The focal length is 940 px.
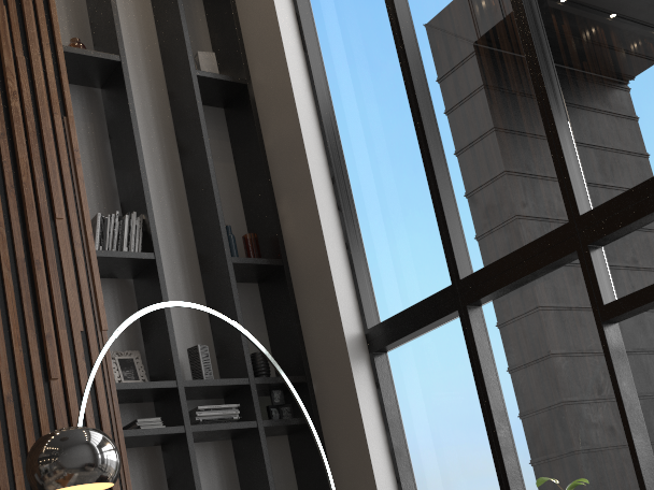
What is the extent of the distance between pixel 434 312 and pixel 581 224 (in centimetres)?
111

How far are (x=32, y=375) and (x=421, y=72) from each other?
2863 millimetres

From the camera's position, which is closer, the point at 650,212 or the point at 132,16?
the point at 650,212

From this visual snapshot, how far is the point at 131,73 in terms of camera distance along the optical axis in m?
6.71

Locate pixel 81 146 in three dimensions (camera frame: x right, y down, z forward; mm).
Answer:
(-1586, -622, 6228)

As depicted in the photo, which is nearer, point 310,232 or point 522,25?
point 522,25

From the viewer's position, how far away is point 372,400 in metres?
5.80

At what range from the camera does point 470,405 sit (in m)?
5.35

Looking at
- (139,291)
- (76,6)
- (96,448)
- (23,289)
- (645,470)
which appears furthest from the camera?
(76,6)

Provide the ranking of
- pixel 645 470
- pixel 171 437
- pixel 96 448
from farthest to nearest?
pixel 171 437 > pixel 645 470 > pixel 96 448

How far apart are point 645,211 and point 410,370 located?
188 cm

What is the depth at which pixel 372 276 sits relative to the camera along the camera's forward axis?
6.11m

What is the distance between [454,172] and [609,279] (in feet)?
4.15

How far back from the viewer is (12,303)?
16.3ft

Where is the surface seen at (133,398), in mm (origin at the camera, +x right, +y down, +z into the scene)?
(-1158, 912, 5558)

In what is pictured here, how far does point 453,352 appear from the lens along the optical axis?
216 inches

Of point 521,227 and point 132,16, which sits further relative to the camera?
point 132,16

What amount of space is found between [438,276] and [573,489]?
4.99 ft

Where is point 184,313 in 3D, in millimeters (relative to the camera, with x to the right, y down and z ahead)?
(-934, 446, 6164)

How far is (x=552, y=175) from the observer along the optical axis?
5.02m

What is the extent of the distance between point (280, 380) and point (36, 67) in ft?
7.73

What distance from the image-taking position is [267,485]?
5.62m

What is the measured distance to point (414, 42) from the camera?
19.4 ft
